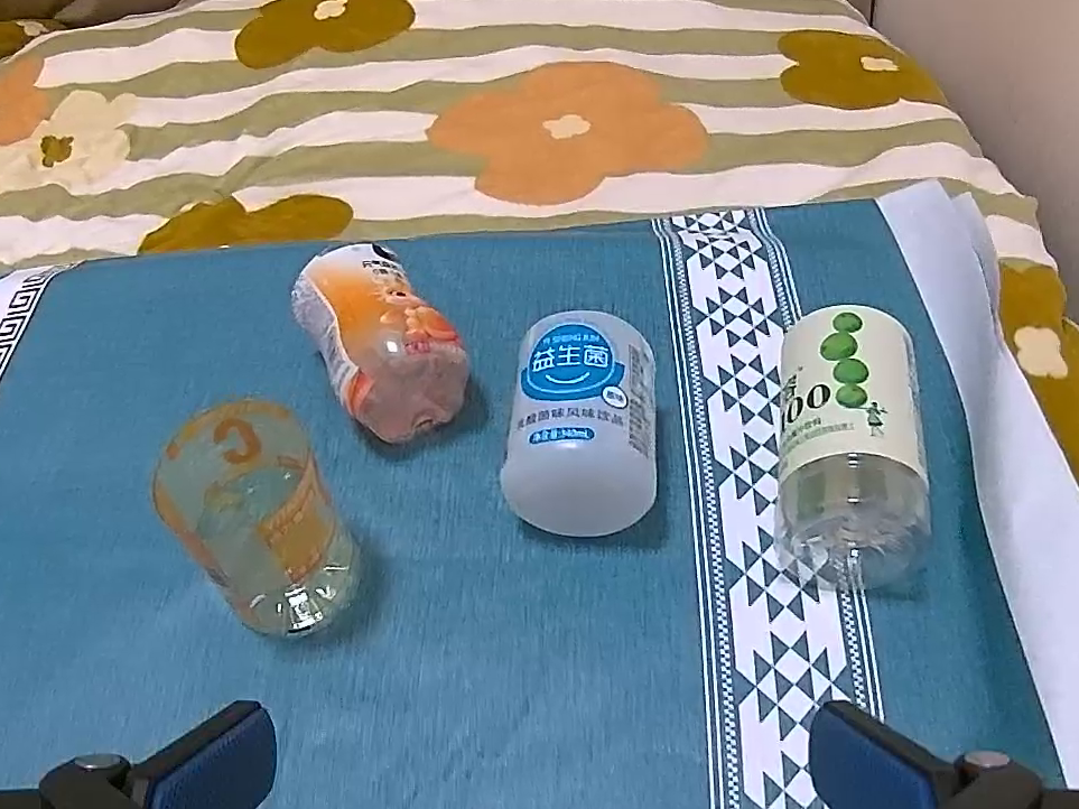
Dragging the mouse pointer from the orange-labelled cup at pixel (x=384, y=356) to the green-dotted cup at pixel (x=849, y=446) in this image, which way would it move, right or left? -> right
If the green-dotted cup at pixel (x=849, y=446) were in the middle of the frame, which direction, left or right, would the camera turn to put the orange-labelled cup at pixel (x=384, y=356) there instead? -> left
